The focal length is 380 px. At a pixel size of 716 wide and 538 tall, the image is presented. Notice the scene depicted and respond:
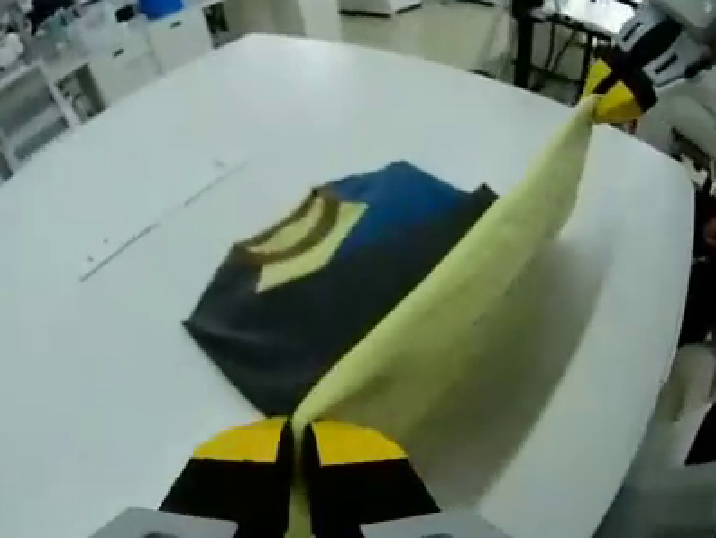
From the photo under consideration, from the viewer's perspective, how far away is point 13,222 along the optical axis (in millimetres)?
503

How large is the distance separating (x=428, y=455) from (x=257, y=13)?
11.351 feet

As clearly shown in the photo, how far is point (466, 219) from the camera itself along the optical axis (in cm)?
39.5

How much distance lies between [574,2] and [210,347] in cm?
93.0

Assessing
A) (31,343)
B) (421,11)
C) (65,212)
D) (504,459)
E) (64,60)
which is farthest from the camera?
(421,11)

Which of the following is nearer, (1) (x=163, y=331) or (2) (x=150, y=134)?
(1) (x=163, y=331)

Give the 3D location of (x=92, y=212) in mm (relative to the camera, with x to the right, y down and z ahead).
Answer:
(-406, -88, 484)

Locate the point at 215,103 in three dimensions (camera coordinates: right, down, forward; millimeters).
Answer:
(-273, -328, 668)

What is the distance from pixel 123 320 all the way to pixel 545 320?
0.424 meters

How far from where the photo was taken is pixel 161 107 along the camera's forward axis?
702mm

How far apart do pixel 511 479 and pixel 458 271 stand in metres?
0.192

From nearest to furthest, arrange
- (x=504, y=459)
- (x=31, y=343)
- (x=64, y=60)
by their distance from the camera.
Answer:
(x=504, y=459) < (x=31, y=343) < (x=64, y=60)

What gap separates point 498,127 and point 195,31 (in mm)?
2258

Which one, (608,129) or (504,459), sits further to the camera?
(608,129)

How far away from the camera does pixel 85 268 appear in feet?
1.337

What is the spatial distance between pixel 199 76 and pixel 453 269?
0.893 m

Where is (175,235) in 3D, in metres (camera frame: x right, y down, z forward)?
(-0.222, -0.041, 0.431)

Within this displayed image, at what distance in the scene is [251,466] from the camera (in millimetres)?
85

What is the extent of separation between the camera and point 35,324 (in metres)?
0.351

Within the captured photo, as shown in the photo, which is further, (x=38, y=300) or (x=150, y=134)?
(x=150, y=134)

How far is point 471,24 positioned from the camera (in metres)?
3.194

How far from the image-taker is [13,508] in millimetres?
203

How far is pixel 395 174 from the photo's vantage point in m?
0.457
